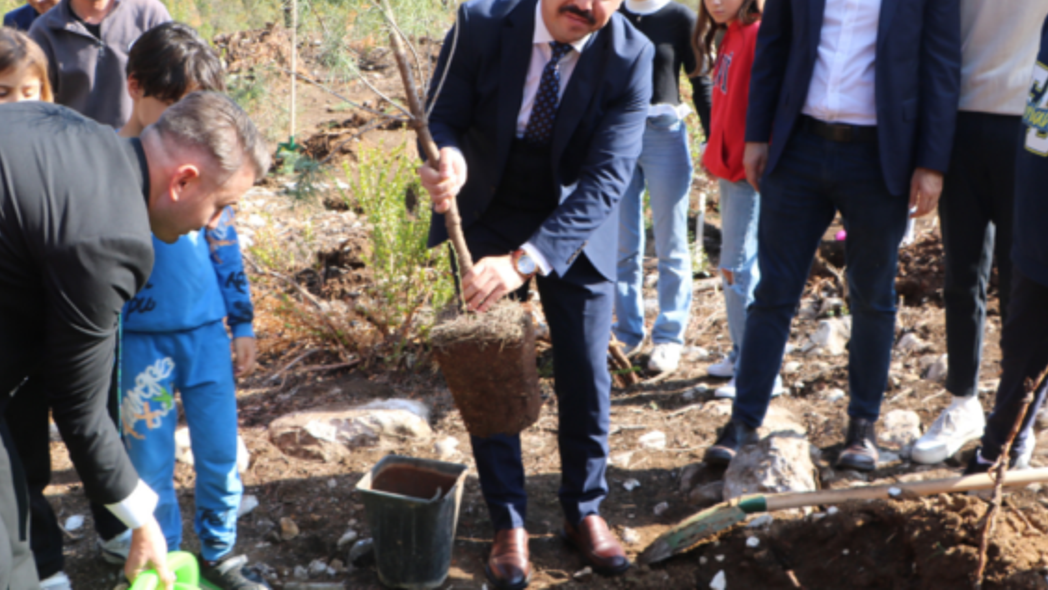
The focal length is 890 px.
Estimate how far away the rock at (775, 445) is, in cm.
265.0
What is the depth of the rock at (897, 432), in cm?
300.6
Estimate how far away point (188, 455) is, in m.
3.193
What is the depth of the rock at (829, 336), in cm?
387.7
